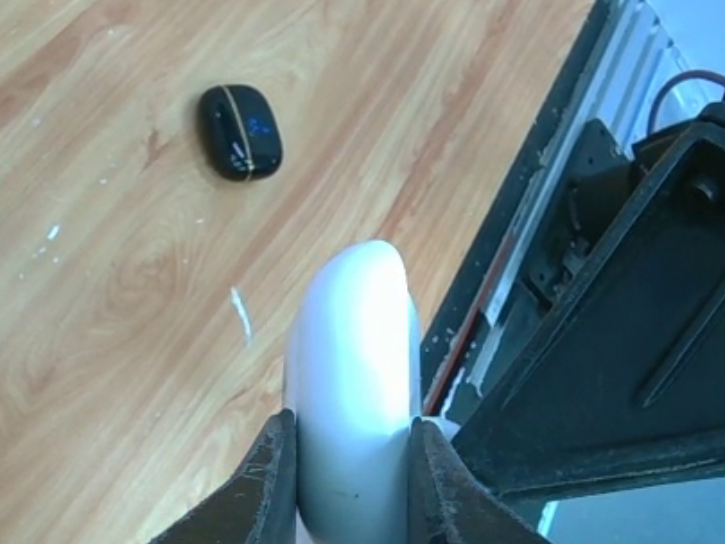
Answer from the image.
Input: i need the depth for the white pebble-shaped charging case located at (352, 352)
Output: 0.138 m.
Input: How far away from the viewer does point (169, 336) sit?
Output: 0.395 m.
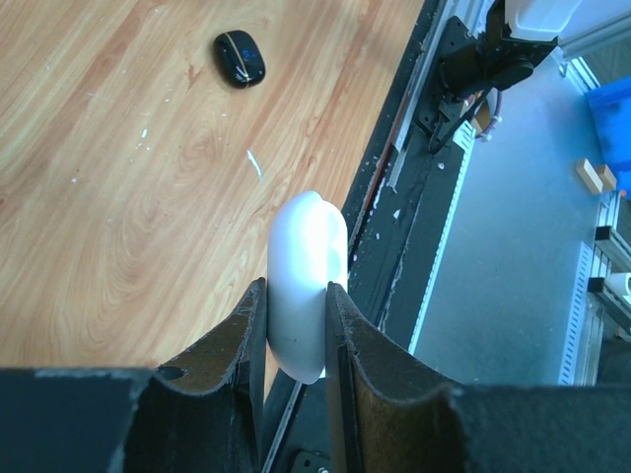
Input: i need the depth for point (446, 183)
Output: 0.581 m.
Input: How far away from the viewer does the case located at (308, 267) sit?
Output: 0.137 m.
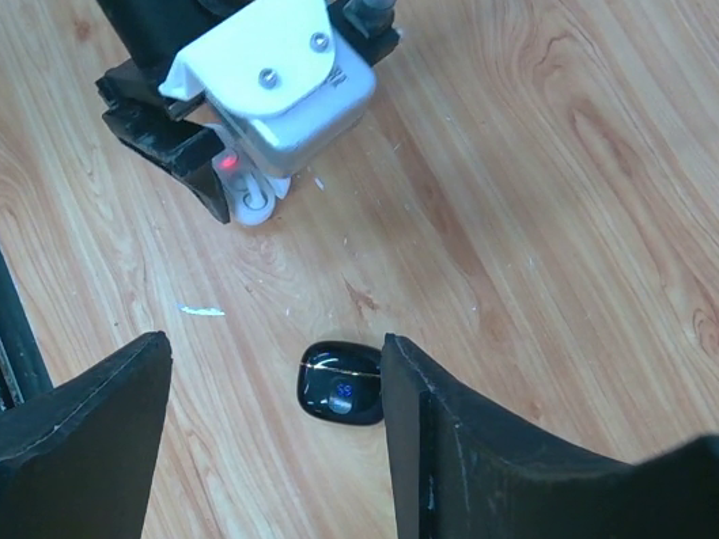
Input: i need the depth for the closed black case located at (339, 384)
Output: 0.316 m.
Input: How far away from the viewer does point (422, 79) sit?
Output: 0.353 m.
